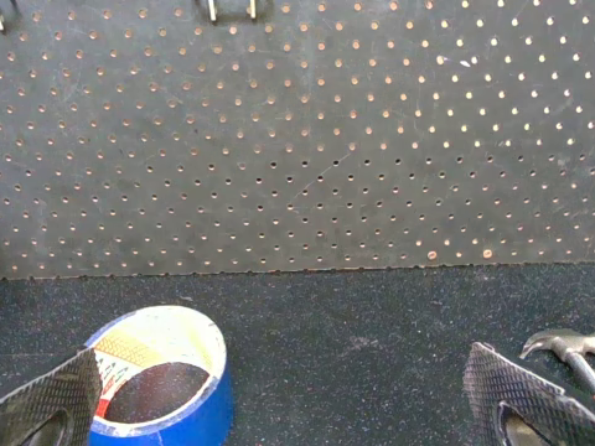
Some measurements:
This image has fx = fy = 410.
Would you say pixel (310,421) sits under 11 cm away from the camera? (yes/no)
No

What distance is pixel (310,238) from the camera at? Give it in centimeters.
37.0

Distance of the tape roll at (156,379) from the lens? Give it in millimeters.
277

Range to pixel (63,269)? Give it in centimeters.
37.7

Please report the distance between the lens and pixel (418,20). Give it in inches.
11.7

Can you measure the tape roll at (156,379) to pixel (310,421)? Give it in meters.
0.110

